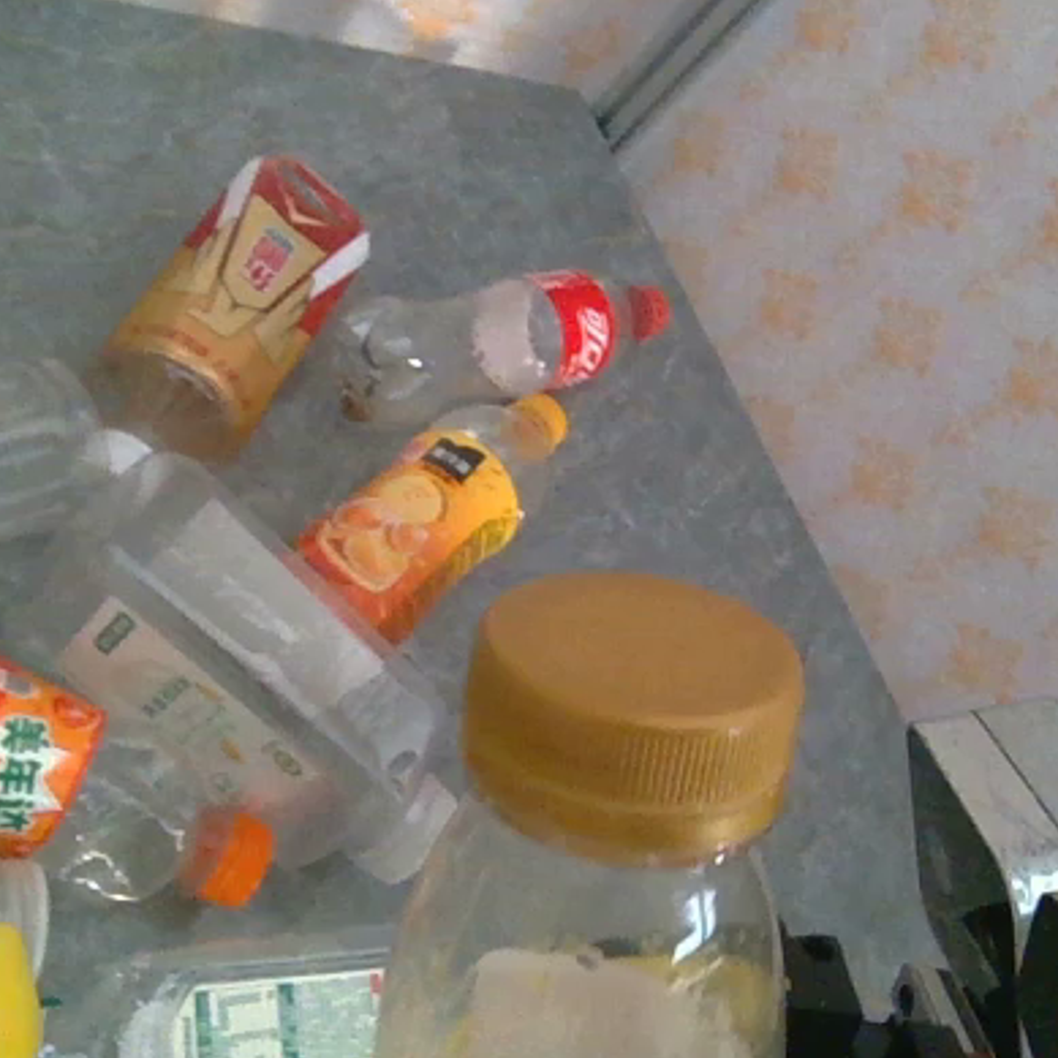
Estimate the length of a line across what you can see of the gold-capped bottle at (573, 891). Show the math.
Physical span ~ 4.7 cm
Opposite edges: (417, 884), (770, 902)
Span in the image = sqrt((770 - 417)**2 + (902 - 884)**2) = 353 px
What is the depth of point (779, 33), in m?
0.732
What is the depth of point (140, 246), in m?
0.486
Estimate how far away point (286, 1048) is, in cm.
31.5
